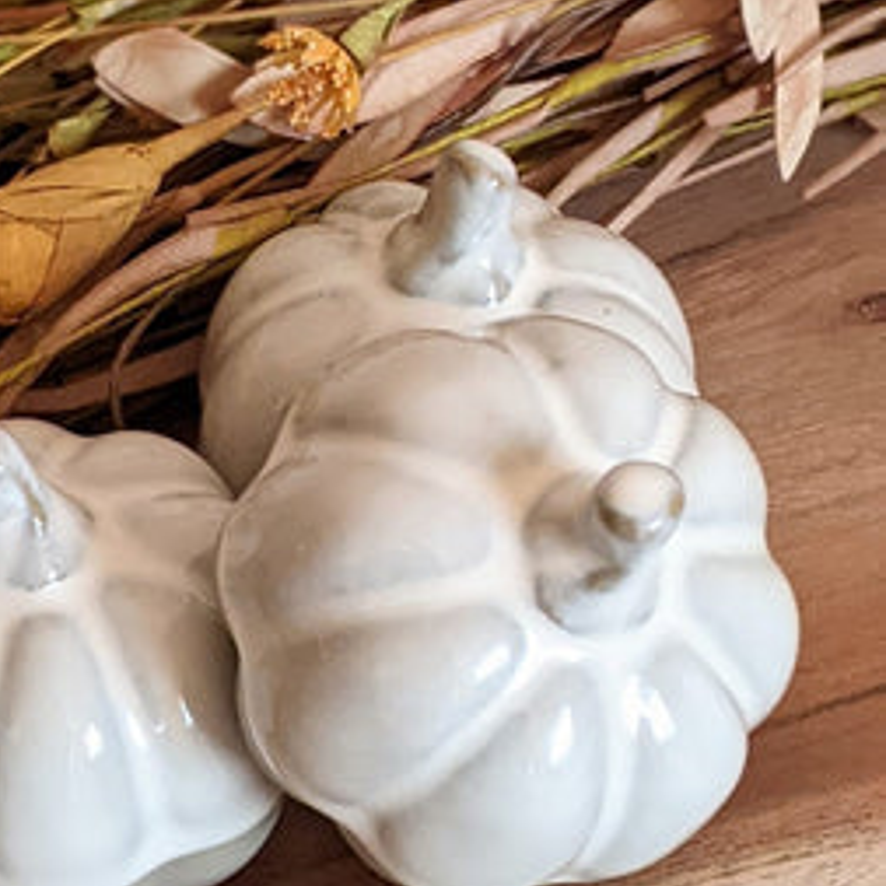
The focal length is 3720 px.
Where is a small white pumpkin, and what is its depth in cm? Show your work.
Pixel: (506, 607)
Edges: (435, 334), (576, 873)
Size in pixels = sqrt((576 - 435)**2 + (873 - 334)**2) = 557 px
True size ~ 6.7 cm
Distance from the camera = focal length * true size / size in pixels = 3720 * 6.7 / 557 = 44.7 cm
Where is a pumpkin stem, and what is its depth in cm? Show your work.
Pixel: (604, 544)
Edges: (558, 621), (653, 464)
Size in pixels = sqrt((653 - 558)**2 + (621 - 464)**2) = 184 px
True size ~ 2.2 cm
Distance from the camera = focal length * true size / size in pixels = 3720 * 2.2 / 184 = 44.5 cm
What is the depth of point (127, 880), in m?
0.469
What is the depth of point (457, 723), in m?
0.443
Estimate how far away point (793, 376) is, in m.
0.552
